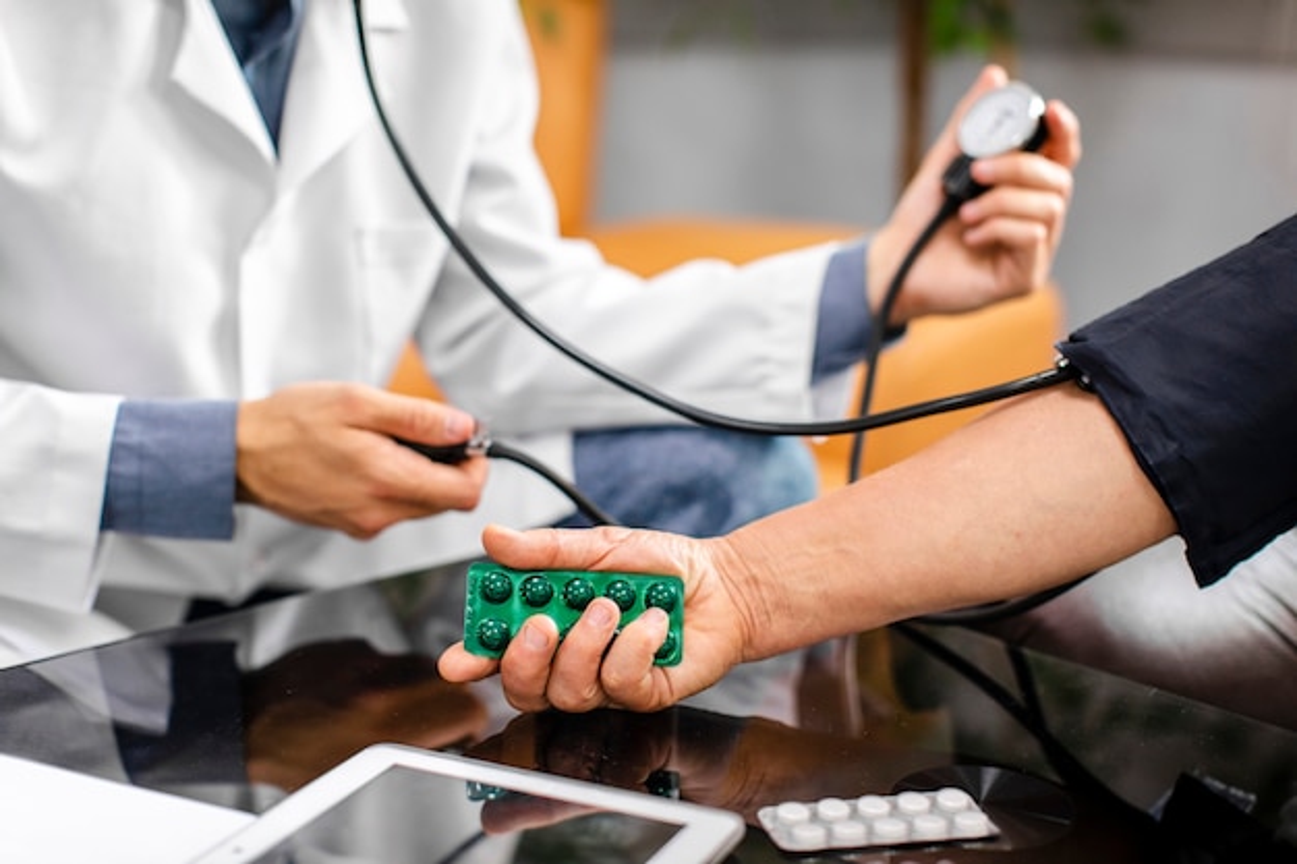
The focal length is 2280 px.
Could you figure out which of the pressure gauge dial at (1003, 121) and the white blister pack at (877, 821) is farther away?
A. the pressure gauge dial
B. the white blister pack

A.

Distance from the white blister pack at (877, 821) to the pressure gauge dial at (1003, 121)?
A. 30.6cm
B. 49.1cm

B.

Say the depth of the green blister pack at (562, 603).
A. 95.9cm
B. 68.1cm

A.

